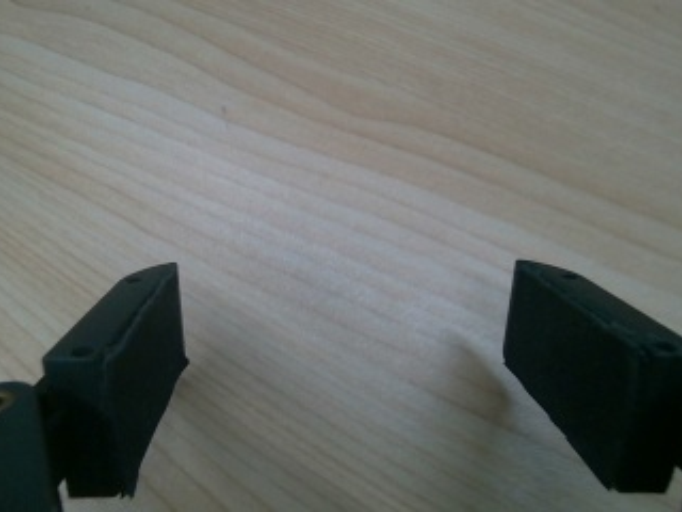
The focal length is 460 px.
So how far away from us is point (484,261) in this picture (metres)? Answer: 0.131 metres.
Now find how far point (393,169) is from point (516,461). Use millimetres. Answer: 84 millimetres.
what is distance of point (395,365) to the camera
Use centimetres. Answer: 11.4 centimetres.
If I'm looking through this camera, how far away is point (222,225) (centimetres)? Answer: 12.8 centimetres.
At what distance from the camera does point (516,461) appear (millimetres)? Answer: 107 millimetres.
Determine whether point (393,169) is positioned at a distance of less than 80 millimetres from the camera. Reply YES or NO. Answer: NO.
